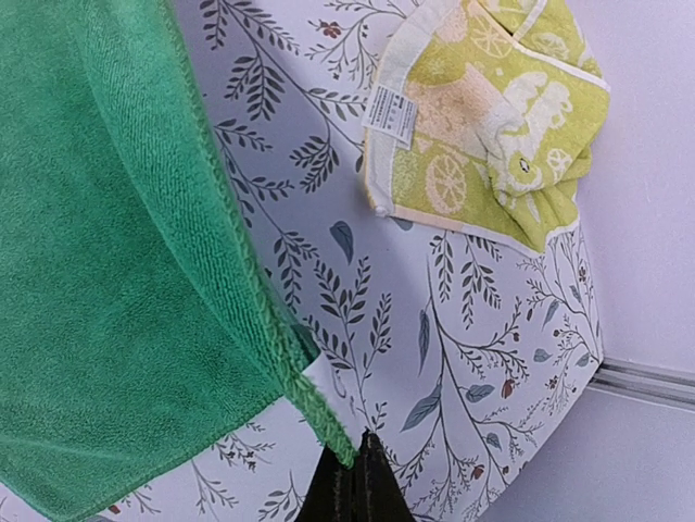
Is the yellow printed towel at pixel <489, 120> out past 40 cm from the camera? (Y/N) N
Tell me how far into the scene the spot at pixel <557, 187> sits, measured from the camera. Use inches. roughly 10.9 in
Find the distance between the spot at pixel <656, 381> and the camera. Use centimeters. roughly 31.1 cm
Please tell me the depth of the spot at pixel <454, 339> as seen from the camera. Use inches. roughly 9.3 in
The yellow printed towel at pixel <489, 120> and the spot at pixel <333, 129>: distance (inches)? roughly 3.9 in
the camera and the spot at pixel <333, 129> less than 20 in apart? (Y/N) Y
